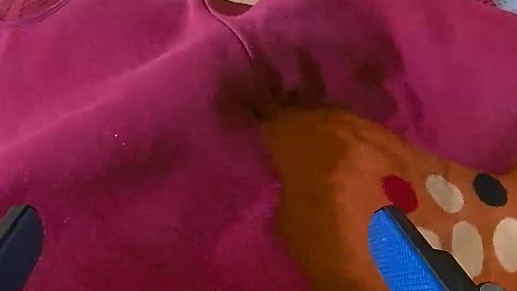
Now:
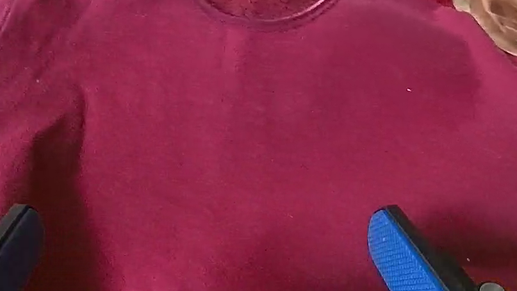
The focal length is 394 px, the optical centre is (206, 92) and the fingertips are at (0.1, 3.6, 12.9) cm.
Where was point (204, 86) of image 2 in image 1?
out of view
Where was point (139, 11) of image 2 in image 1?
out of view
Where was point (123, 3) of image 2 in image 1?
out of view
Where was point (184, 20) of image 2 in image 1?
out of view
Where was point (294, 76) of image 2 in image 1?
[33, 50]
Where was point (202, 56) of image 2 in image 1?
out of view
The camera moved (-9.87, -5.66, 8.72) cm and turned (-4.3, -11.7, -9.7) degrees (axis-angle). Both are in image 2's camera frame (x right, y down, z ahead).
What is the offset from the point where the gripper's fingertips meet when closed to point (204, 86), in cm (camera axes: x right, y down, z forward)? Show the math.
Same point in image 1: out of view, so can't triangulate
Depth by eye: about 18.2 cm
Right of the camera = (x - centre x) * depth / focal length = (204 - 206) * 18.2 / 394 = -0.1 cm
Down from the camera = (y - centre y) * depth / focal length = (86 - 92) * 18.2 / 394 = -0.3 cm
From the fingertips = (right, down, depth) - fingertips = (-0.1, -0.3, 18.2) - (0.1, 3.6, 12.9) = (-0.2, -3.9, 5.3) cm
Is that point where the fingertips would close? no
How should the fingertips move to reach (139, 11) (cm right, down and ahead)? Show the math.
Same point in image 1: out of view, so can't triangulate
Depth by eye: about 21.6 cm
Right of the camera = (x - centre x) * depth / focal length = (139 - 206) * 21.6 / 394 = -3.7 cm
Down from the camera = (y - centre y) * depth / focal length = (11 - 92) * 21.6 / 394 = -4.4 cm
From the fingertips = (right, down, depth) - fingertips = (-3.7, -4.4, 21.6) - (0.1, 3.6, 12.9) = (-3.8, -8.0, 8.7) cm
Is that point where the fingertips would close? no
